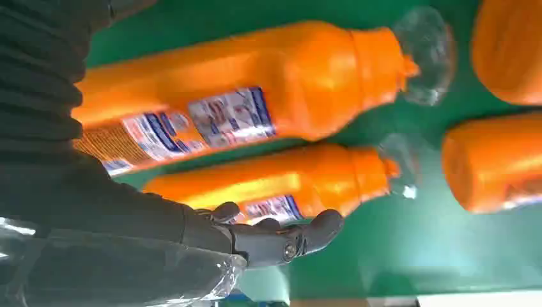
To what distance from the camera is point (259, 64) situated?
0.170 meters

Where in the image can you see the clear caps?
(421, 54)

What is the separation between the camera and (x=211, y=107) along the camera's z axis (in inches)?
7.17

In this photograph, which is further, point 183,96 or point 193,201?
point 193,201

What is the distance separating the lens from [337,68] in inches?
6.56

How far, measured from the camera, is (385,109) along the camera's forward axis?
0.245m

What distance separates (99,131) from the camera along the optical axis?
0.195 m

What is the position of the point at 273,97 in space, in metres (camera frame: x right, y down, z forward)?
(0.001, -0.037, 0.176)

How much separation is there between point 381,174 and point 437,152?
2.88 inches

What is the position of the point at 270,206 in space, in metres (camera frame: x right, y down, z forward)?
(-0.001, 0.050, 0.270)

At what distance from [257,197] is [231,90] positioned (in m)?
0.122

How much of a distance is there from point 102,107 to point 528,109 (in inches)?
13.51

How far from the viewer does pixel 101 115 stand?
0.190 metres

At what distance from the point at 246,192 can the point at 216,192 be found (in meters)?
0.031

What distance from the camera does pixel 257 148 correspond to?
0.935 feet

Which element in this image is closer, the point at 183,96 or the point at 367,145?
the point at 183,96

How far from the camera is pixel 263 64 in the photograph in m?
0.169
